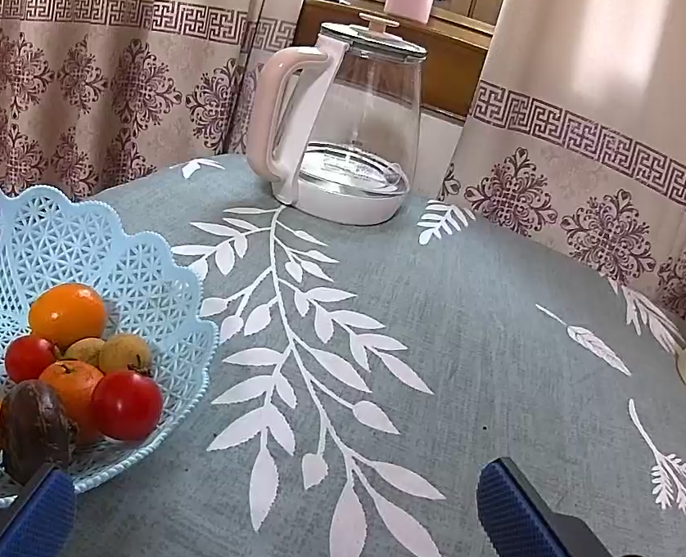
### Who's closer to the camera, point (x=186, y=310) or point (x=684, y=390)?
Point (x=186, y=310) is nearer.

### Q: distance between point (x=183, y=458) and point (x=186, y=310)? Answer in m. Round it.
The distance is about 0.08 meters.

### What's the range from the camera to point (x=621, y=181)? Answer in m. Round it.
The camera is 0.60 meters from point (x=621, y=181).

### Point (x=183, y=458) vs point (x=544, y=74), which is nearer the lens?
Point (x=183, y=458) is closer to the camera.

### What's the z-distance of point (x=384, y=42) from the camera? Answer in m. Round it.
Depth: 0.43 meters.

